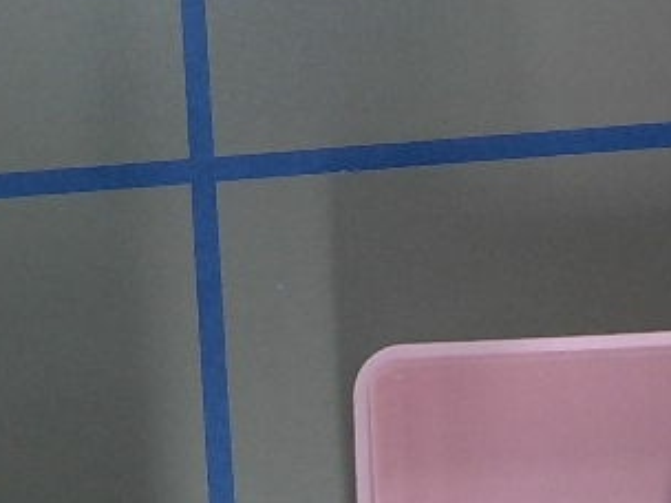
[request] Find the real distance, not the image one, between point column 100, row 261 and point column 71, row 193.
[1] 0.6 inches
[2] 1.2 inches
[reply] 2
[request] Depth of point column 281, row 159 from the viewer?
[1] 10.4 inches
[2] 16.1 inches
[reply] 2
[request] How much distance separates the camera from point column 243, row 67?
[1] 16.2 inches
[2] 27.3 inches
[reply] 1
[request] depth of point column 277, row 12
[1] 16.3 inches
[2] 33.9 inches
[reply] 1
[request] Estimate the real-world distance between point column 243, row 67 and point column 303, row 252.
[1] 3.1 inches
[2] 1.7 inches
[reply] 1
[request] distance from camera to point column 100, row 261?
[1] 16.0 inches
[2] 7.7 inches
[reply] 1
